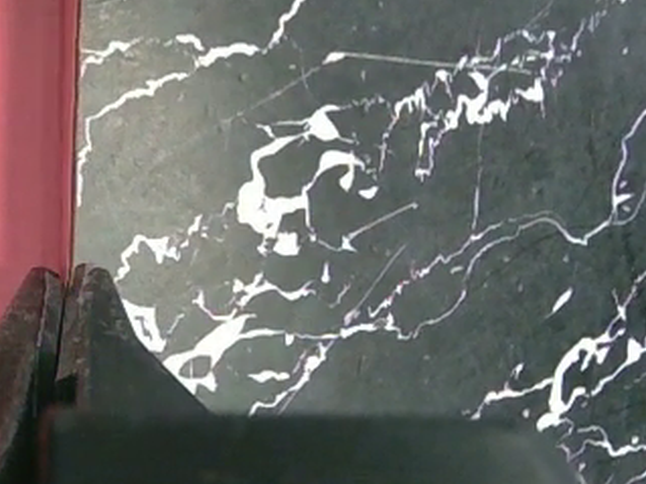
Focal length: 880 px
Estimate how far from the lens pixel [278, 197] is.
Answer: About 24.0 cm
which is deeper pixel [246, 244] or pixel [596, 333]
Answer: Pixel [596, 333]
Let me know the depth of pixel [572, 383].
Answer: About 31.3 cm
the depth at pixel [185, 130]?
Answer: About 22.2 cm
